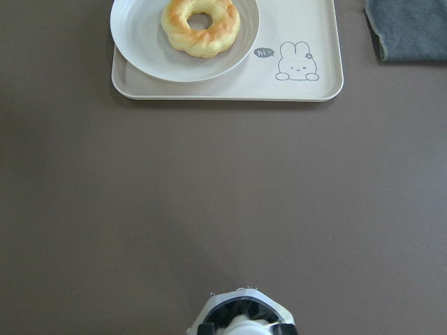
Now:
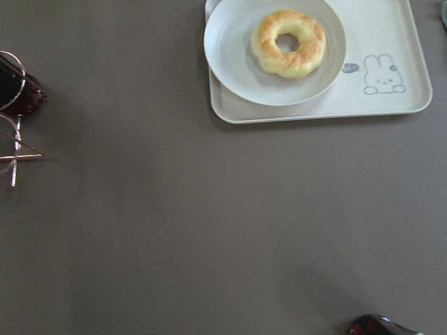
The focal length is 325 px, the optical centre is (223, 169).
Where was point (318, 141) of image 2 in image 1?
[222, 123]
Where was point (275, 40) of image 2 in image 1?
[187, 17]
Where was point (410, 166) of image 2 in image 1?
[315, 154]
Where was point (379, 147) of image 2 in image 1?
[285, 134]
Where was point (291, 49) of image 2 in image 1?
[204, 28]
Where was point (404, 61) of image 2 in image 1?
[321, 50]
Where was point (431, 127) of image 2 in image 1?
[340, 117]
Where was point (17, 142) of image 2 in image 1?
out of view
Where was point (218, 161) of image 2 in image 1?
[113, 137]
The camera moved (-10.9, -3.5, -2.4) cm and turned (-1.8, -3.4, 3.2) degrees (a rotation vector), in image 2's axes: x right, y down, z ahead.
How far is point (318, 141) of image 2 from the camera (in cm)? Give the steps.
Same point in image 1: (222, 123)
Lens distortion: small
With the camera's turn undone = (222, 123) rotated by (1.8, 3.4, -3.2) degrees = (238, 112)
Shift in x = 238 − 318 = -80 px
Pixels from centre = 238 − 223 = 15 px
Depth = (focal length × move right − pixels from centre × move ahead) / shift = (325 × (-10.9) − 15 × (-2.4)) / (-80) = (-3542.5 − (-36)) / (-80) = -3506.5 / (-80) = 43.8 cm
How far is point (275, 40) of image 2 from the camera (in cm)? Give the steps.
Same point in image 1: (187, 17)
Lens distortion: small
With the camera's turn undone = (187, 17) rotated by (1.8, 3.4, -3.2) degrees = (197, 7)
Shift in x = 197 − 275 = -78 px
Pixels from centre = 197 − 223 = -26 px
Depth = (focal length × move right − pixels from centre × move ahead) / shift = (325 × (-10.9) − (-26) × (-2.4)) / (-78) = (-3542.5 − 62.4) / (-78) = -3604.9 / (-78) = 46.2 cm
